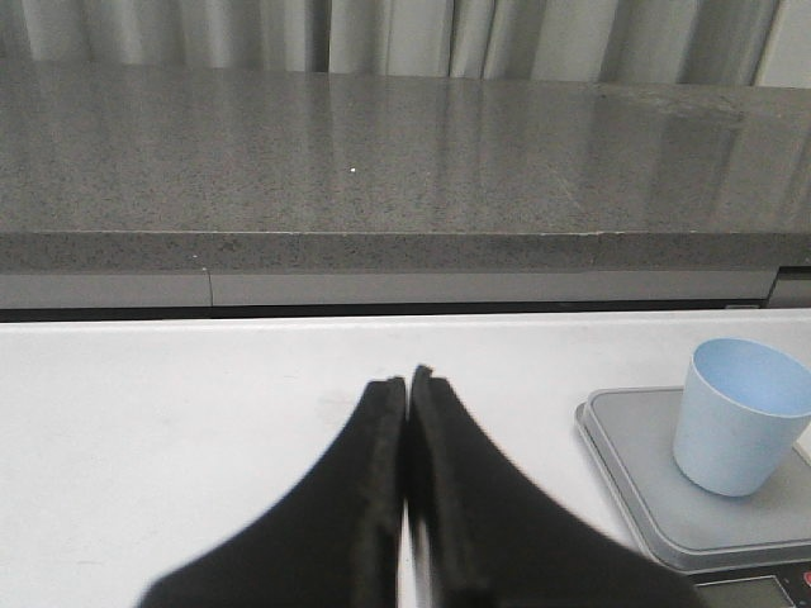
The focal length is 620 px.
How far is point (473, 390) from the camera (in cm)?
53.9
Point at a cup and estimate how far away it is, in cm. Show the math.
Location: (741, 414)
Edges: (726, 495), (760, 343)
Apparent span = √((760 − 726)² + (495 − 343)²) = 156 px
True span ≈ 10.1 cm
Depth = focal length × true span / apparent span = 620 × 10.1 / 156 = 40.1 cm
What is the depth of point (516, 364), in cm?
57.4
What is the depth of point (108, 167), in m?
0.672
